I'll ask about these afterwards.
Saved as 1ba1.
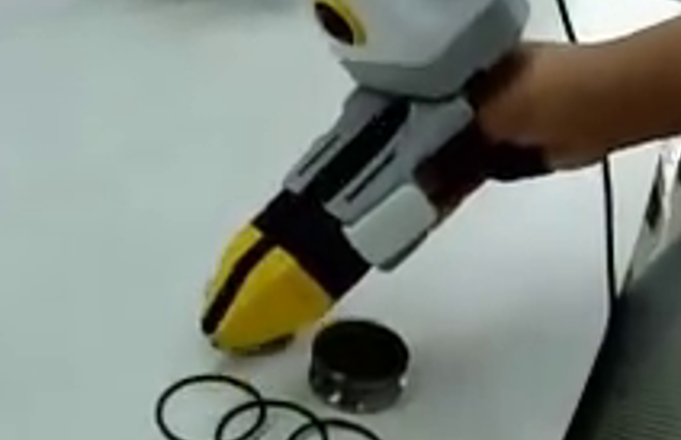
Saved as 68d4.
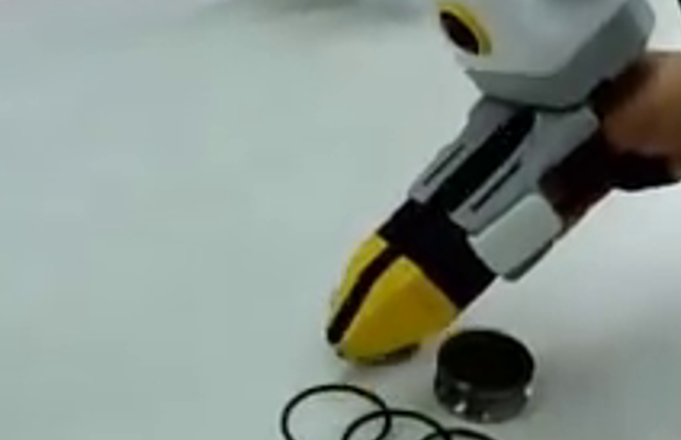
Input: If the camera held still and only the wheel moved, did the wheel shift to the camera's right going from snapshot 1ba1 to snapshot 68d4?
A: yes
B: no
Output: A
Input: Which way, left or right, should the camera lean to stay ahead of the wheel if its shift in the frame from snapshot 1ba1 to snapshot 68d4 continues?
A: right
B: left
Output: A
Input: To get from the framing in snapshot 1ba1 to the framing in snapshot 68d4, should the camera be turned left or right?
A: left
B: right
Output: A
